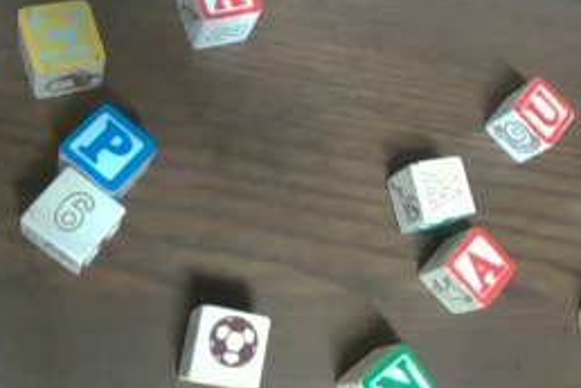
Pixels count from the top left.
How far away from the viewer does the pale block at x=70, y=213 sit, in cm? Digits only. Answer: 29.5
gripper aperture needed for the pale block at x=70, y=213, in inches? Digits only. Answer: 1.2
